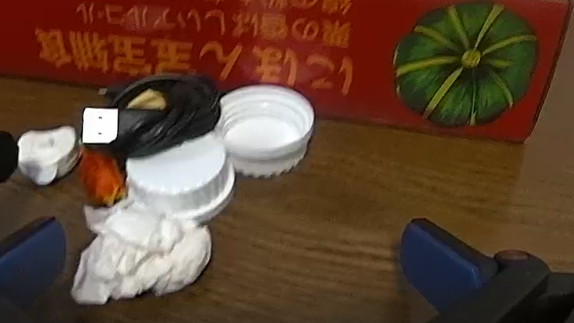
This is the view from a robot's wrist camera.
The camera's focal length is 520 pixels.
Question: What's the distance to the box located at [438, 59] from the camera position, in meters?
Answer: That's 0.197 m.

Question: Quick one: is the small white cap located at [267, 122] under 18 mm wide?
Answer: no

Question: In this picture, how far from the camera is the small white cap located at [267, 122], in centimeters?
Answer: 20.6 cm or so.

